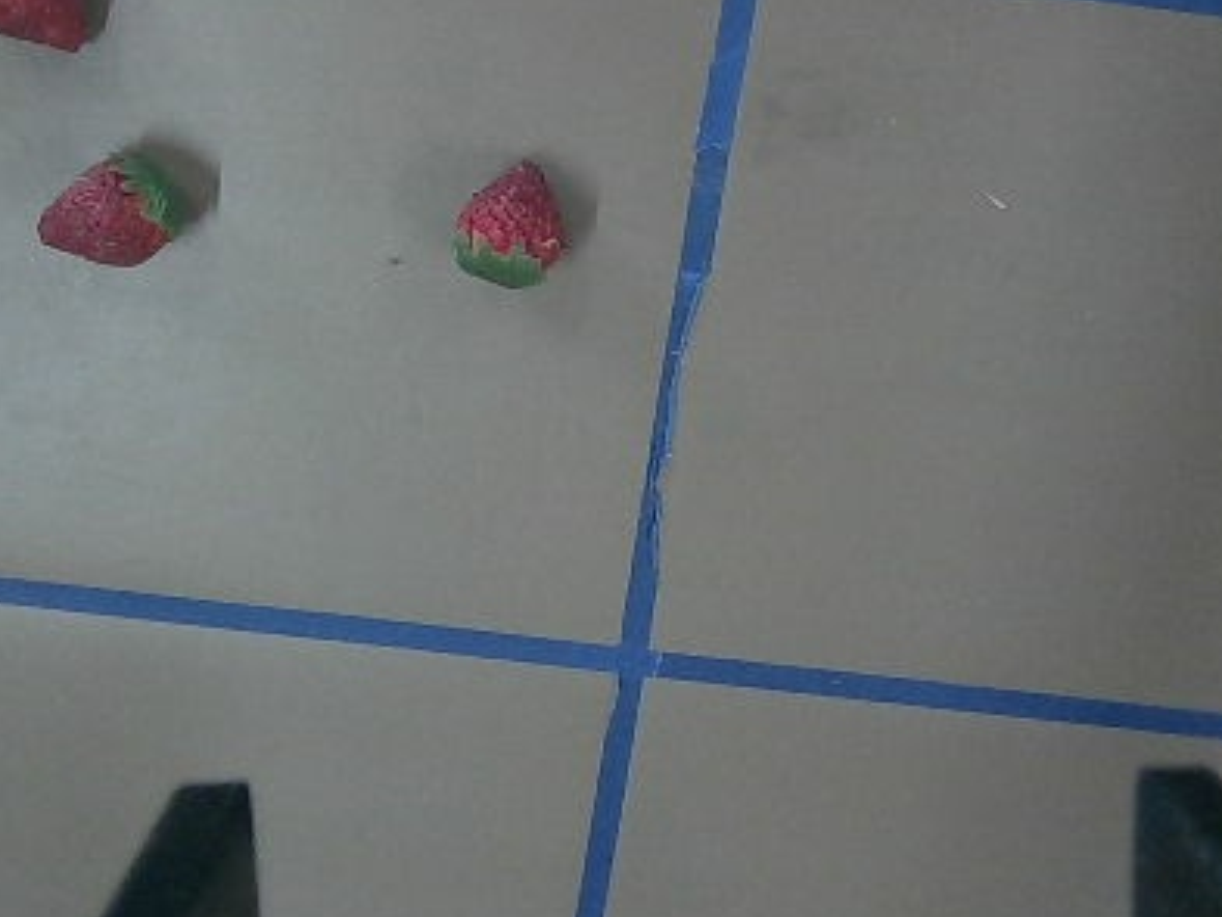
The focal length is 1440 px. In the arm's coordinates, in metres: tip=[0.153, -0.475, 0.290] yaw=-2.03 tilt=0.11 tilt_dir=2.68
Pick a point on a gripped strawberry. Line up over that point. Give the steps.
Gripped strawberry: at (505, 231)
Going straight down, the gripper lands at: (623, 276)
Error right in the picture ≈ -0.033 m
Error up in the picture ≈ 0.020 m
Picture right, in the arm's axes = (cos(yaw), sin(yaw)) = (cos(-2.03), sin(-2.03)) = (-0.443, -0.896)
Picture up, in the arm's axes = (-sin(yaw), cos(yaw)) = (0.896, -0.443)
Move = error right × picture right + error up × picture up = -0.033 × (-0.443, -0.896) + 0.020 × (0.896, -0.443) = (0.033, 0.021) m
New position = tip + move = (0.153, -0.475) + (0.033, 0.021) = (0.186, -0.454) m
Distance to move = √(0.033² + 0.021²) = 0.039 m
Lined up already (within 0.02 m)? 0.039 ≥ 0.02, so no
